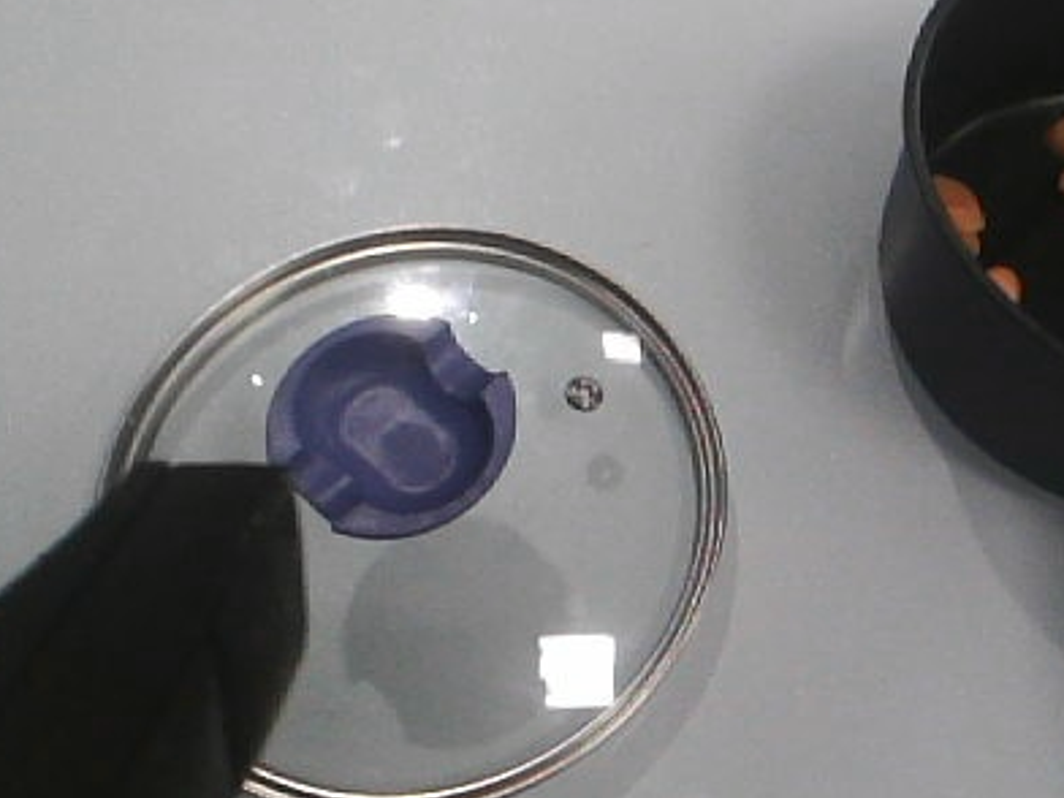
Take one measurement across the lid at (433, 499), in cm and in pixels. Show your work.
Actual size ~ 17.3 cm
Opposite edges: (319, 250), (557, 768)
Size in the image = sqrt((557 - 319)**2 + (768 - 250)**2) = 570 px
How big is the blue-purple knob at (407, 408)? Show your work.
Actual size ~ 5.3 cm
Opposite edges: (312, 504), (465, 351)
Size in the image = sqrt((465 - 312)**2 + (504 - 351)**2) = 216 px
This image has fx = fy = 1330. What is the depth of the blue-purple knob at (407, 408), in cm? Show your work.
Depth = focal length * actual size / size in the image = 1330 * 5.3 / 216 = 32.6 cm
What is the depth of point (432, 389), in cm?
34.3
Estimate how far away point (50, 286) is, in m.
0.411
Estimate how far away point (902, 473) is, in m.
0.392
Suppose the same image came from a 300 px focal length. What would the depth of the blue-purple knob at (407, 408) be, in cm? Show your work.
Depth = focal length * actual size / size in the image = 300 * 5.3 / 216 = 7.4 cm
